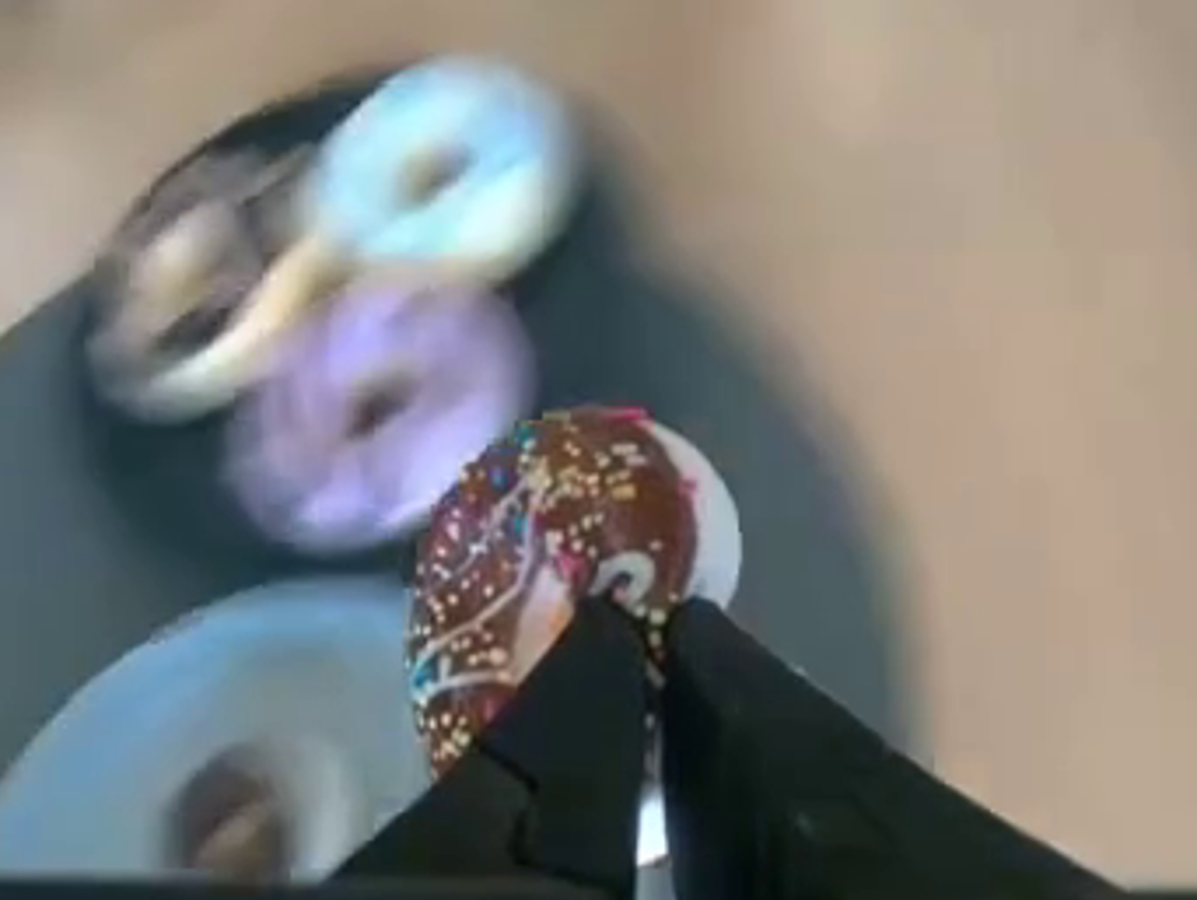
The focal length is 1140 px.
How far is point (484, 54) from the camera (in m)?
0.443
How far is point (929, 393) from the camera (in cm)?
32.8
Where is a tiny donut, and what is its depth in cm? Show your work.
Position in the image: (439, 190)
Edge pixels: (326, 142), (573, 195)
Apparent size = sqrt((573 - 326)**2 + (195 - 142)**2) = 253 px
Real size ~ 8.3 cm
Depth = focal length * real size / apparent size = 1140 * 8.3 / 253 = 37.4 cm
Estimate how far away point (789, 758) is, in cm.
7.3
